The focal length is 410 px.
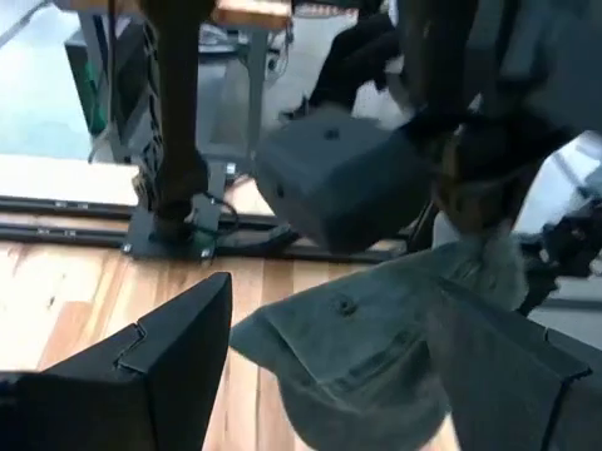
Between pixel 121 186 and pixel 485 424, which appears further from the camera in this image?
pixel 121 186

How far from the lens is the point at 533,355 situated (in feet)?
0.214

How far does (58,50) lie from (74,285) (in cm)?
279.7

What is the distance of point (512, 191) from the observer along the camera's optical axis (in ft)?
0.599

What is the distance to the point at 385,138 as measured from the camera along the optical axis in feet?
0.429

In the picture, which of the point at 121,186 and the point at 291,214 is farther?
the point at 121,186

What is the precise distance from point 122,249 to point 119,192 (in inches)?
5.02

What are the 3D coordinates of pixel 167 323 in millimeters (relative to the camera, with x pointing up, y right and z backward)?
(-18, -25, -74)

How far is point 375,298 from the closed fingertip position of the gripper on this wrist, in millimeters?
39

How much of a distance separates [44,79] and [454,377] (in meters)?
2.934

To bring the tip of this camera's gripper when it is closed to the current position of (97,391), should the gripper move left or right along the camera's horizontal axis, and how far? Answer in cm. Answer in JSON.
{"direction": "left", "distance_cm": 3.0}

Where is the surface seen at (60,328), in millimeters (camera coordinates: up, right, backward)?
(-126, -293, -484)

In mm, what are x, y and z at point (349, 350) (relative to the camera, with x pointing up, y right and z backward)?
(-41, 16, -133)

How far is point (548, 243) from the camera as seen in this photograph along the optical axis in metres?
0.649

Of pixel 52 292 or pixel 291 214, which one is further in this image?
pixel 52 292

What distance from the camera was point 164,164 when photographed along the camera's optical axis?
0.458m

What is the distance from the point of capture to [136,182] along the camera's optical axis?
51.2 cm

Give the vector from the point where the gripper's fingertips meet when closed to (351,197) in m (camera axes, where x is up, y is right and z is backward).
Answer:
(0.028, 0.008, -0.012)

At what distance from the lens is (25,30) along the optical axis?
2.772 m

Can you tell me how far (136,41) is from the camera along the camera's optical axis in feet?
6.230

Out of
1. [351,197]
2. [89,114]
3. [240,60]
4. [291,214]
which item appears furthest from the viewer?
[240,60]

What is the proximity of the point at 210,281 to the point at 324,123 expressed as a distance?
3.04 inches

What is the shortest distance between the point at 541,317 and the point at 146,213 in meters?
1.603

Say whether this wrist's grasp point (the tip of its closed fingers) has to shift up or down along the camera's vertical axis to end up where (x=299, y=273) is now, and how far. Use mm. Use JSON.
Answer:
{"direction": "down", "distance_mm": 50}

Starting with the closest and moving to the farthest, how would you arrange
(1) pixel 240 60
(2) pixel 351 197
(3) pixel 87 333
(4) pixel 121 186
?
(2) pixel 351 197 < (3) pixel 87 333 < (4) pixel 121 186 < (1) pixel 240 60

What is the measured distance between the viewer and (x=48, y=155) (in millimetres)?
1929

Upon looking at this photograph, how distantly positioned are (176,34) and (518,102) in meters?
0.300
